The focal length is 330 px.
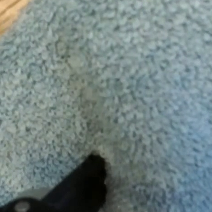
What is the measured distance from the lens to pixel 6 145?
159mm

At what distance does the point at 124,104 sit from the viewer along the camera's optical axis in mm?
138

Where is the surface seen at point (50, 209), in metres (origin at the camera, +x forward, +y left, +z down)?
(0.105, 0.017, 0.032)

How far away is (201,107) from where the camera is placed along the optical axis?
133 mm

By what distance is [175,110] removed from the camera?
5.25 inches

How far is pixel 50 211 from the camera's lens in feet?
0.34

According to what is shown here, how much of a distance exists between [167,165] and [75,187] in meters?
0.04

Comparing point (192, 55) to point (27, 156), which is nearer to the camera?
point (192, 55)

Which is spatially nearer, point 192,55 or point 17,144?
point 192,55

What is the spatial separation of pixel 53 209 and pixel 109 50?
6.4 centimetres

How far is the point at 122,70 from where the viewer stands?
13.4 cm

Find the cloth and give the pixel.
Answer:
[156, 65]

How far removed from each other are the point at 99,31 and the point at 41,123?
0.163 ft

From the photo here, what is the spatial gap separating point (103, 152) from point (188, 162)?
37 mm

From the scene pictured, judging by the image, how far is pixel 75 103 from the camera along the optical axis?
0.15m

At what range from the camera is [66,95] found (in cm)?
14.8

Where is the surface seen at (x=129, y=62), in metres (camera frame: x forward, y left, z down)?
(0.132, -0.009, -0.017)
